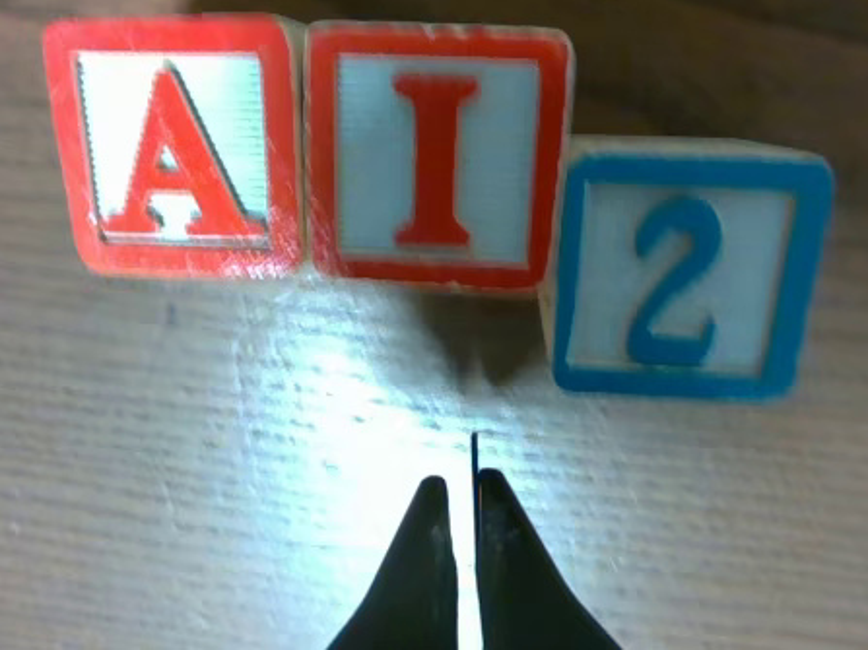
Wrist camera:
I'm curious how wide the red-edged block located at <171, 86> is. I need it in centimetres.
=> Approximately 2.9 cm.
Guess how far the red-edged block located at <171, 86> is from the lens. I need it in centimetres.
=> Approximately 7.2 cm.
